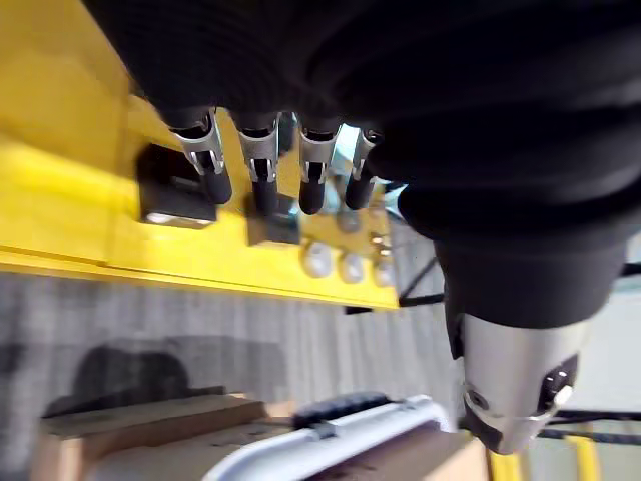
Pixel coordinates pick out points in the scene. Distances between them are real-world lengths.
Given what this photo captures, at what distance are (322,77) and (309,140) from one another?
0.07m

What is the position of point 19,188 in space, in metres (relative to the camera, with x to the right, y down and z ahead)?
(-0.344, -0.070, 0.336)

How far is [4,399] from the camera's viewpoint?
0.44 meters

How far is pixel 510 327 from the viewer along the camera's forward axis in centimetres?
8.6

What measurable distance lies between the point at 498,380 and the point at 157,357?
665 millimetres

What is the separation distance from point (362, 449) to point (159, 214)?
1.288 feet

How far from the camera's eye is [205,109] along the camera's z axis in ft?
0.30

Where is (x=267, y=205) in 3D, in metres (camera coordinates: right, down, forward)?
(-0.034, -0.026, 0.174)

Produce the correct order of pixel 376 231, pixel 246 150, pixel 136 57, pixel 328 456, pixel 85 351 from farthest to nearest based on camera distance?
pixel 376 231, pixel 85 351, pixel 328 456, pixel 246 150, pixel 136 57

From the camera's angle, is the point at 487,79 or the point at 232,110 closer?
the point at 487,79

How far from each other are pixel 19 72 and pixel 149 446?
49.3 cm

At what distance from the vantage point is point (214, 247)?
0.50 meters

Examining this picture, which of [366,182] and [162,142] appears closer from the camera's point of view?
[366,182]

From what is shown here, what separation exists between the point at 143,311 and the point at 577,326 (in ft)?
2.25

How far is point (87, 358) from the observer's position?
0.52 meters

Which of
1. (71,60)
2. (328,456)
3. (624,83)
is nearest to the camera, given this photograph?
(624,83)

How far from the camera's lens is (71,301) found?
52.3 centimetres

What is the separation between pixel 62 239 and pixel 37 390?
0.29 meters

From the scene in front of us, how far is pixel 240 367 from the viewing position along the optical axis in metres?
0.73

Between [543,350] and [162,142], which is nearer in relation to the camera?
[543,350]

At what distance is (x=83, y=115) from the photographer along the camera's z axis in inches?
15.58

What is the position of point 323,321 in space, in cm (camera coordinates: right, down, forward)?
(-1.2, 22.7, 97.1)

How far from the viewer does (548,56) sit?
0.132 ft
